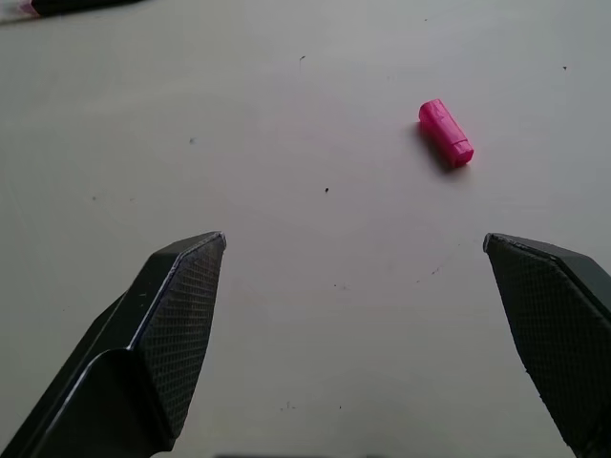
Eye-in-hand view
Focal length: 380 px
Question: Is it the spot at pixel (x=161, y=390) or the spot at pixel (x=441, y=106) that's closer to the camera?
Answer: the spot at pixel (x=161, y=390)

Question: Estimate how far from the lens the spot at pixel (x=538, y=331) is.
Answer: 77 mm

Question: Please report the distance between the lens and the spot at pixel (x=605, y=277).
Answer: 68 mm

Question: What is the Euclidean distance between the spot at pixel (x=441, y=106) and the spot at pixel (x=560, y=421)?
Answer: 149 mm

Question: how far the spot at pixel (x=605, y=277) from the spot at pixel (x=538, y=331)
Answer: 17 mm

Question: What depth does the camera see the spot at pixel (x=560, y=421) at?
Answer: 71 mm

Question: how about the spot at pixel (x=525, y=265), is it farther than 34 mm from the camera
Reply YES or NO.
Answer: YES

